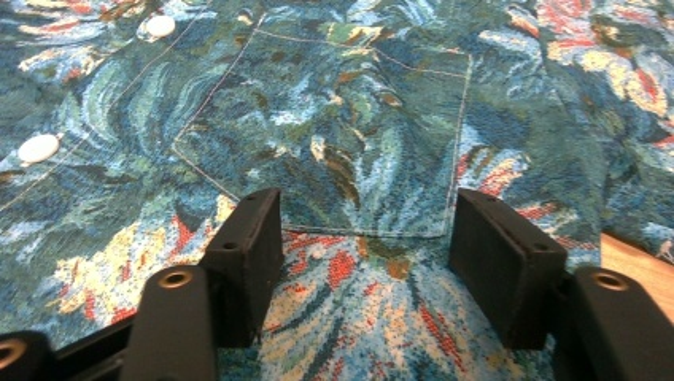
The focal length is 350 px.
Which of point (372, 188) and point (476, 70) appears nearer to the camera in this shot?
point (372, 188)

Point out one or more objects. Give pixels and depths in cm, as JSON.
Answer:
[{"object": "pocket", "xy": [342, 143], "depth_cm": 15.8}]

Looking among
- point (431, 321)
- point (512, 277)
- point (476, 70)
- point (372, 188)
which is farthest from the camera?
point (476, 70)

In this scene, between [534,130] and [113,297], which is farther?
[534,130]

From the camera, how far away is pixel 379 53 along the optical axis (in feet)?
0.622

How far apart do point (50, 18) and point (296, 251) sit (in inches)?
9.27

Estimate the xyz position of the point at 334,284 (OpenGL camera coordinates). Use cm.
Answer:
(0.0, -3.5, -12.9)

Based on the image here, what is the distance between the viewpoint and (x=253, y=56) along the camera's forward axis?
7.66 inches

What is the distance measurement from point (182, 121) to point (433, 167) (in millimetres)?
123

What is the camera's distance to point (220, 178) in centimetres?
15.5

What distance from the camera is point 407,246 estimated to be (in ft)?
0.443

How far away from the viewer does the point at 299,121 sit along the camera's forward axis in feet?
0.544

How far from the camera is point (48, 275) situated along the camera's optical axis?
13.5 cm

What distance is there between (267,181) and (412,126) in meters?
0.071

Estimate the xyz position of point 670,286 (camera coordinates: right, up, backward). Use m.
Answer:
(0.117, -0.033, -0.120)

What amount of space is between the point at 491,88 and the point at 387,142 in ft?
0.212

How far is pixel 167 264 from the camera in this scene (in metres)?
0.136

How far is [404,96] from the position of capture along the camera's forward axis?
0.172 metres
